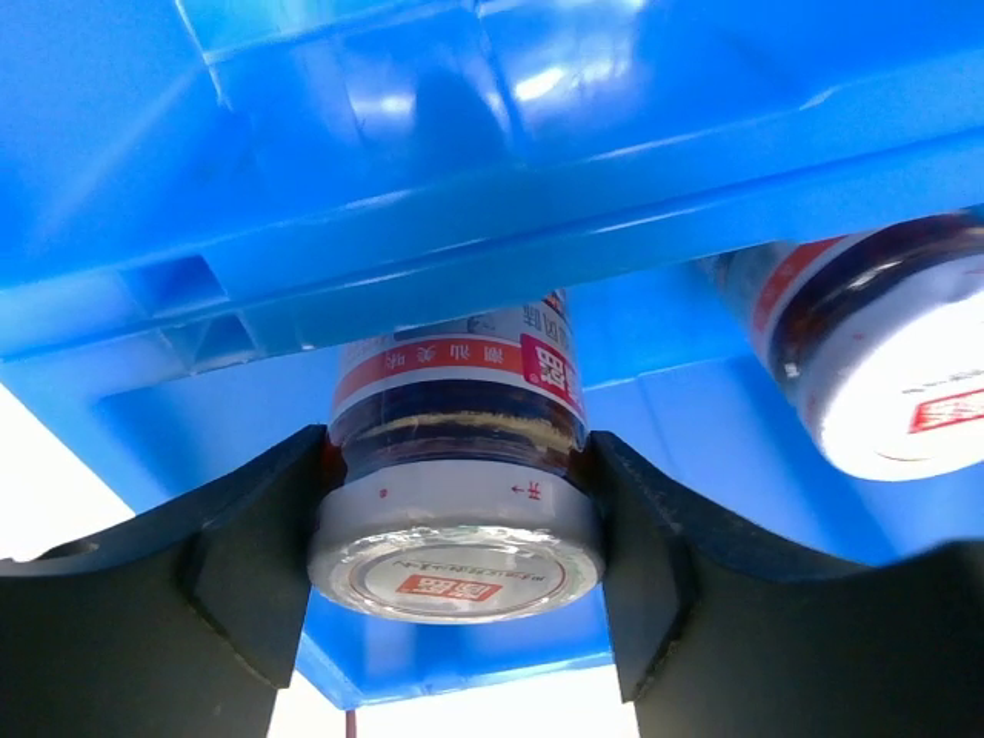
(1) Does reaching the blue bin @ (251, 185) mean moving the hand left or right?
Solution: left
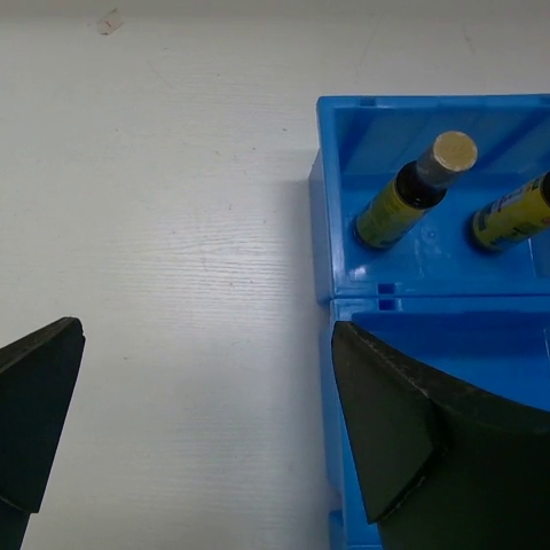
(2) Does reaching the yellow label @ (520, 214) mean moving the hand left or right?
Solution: right
